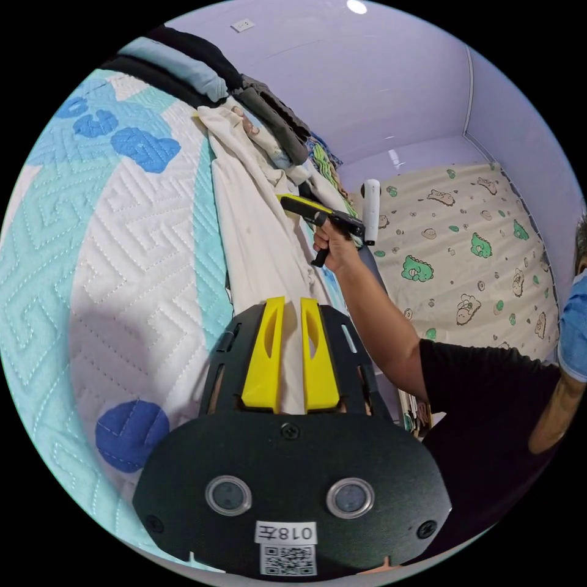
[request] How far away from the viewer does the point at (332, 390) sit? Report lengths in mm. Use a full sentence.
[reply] Along the camera's viewing axis, the point at (332, 390) is 65mm out.
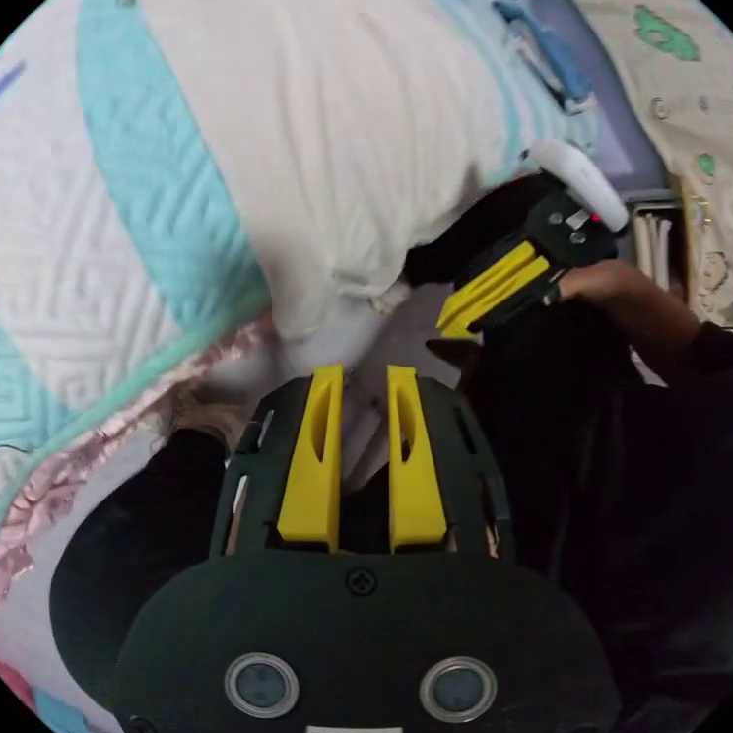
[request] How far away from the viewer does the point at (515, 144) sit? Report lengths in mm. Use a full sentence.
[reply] Along the camera's viewing axis, the point at (515, 144) is 300mm out.
